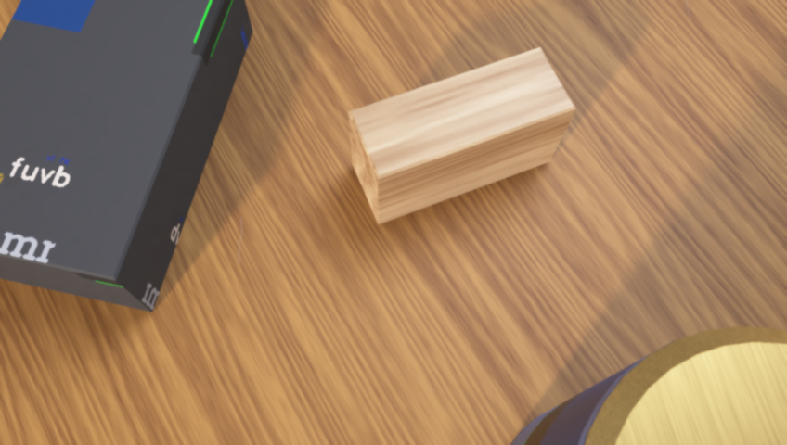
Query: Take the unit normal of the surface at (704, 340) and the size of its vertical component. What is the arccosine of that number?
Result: 45°.
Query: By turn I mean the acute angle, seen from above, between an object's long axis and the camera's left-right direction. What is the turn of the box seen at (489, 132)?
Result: 22°.
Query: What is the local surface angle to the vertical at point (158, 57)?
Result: 90°.
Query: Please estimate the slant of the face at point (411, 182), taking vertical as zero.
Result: 0°.
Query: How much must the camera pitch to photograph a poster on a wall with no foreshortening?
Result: 68°.
